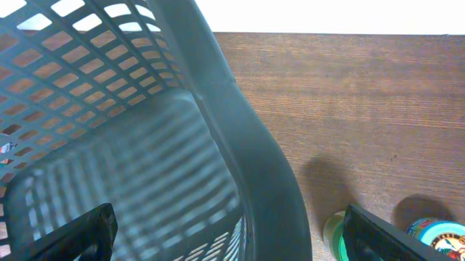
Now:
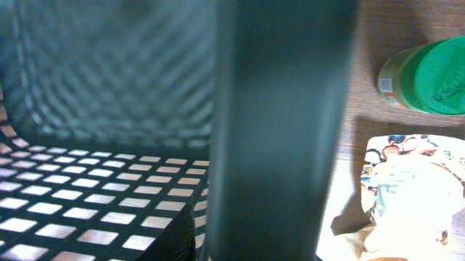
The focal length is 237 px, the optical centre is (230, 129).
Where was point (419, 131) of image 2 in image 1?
out of view
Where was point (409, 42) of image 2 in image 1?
[344, 204]
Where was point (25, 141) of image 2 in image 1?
out of view
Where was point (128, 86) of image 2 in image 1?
hidden
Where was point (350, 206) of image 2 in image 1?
out of view
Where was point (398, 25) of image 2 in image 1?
[333, 189]
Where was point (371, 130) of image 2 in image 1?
out of view
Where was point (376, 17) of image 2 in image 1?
[316, 181]
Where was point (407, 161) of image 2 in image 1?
out of view
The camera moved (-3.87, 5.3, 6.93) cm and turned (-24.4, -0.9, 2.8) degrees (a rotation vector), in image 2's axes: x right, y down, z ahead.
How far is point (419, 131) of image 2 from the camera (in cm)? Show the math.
In image 1: out of view, so can't triangulate
Depth by eye ≈ 28.4 cm
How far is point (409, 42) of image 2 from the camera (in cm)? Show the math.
In image 1: (344, 204)
Lens distortion: small
Corrected for the turn = (344, 204) rotated by (24.4, 0.9, -2.8) degrees = (345, 95)
Shift in x = 345 - 409 = -64 px
Pixels from centre = 345 - 230 = 115 px
Depth = (focal length * move right - pixels from centre * move ahead) / shift = (237 * (-3.87) - 115 * 6.93) / (-64) = (-917.19 - 796.95) / (-64) = -1714.14 / (-64) = 26.8 cm
